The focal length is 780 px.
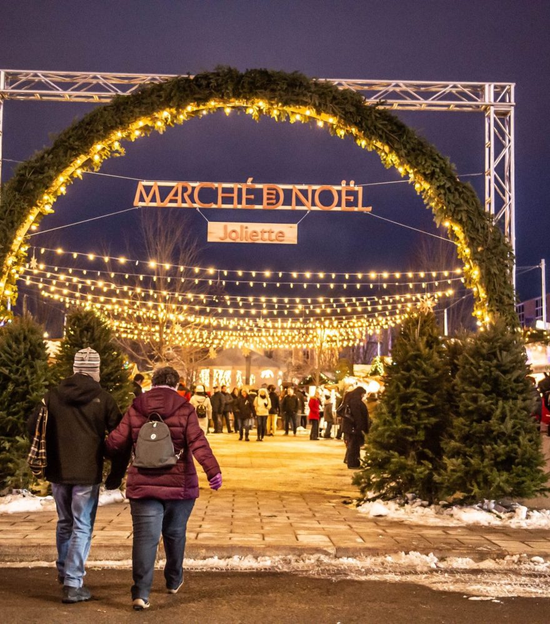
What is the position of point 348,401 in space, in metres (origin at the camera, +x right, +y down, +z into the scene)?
(1.41, 1.71, 14.98)

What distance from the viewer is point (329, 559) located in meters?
6.89

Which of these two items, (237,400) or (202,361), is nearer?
(237,400)

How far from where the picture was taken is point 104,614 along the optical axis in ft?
16.7

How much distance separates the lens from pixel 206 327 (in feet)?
145

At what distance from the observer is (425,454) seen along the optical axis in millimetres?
9586

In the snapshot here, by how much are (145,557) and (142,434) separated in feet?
2.68

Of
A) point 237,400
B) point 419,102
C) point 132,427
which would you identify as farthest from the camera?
point 237,400

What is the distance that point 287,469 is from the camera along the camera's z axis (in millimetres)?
14820

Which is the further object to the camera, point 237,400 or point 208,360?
point 208,360

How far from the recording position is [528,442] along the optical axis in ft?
29.1

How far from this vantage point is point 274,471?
14414mm

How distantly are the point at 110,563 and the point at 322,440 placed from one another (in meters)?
19.4

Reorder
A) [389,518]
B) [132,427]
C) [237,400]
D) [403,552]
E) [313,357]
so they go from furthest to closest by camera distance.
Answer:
[313,357], [237,400], [389,518], [403,552], [132,427]

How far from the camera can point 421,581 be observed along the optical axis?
20.4 ft

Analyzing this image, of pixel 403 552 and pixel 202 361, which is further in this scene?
pixel 202 361

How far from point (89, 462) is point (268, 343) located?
43949mm

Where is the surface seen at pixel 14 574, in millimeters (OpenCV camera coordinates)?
(-2080, 2095, 6219)

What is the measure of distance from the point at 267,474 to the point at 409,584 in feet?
26.2

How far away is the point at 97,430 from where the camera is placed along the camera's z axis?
5.77m

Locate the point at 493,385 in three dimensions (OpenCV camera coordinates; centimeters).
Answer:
(257, 86, 916)

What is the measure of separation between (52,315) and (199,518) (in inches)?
1791

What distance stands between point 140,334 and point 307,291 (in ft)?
44.3
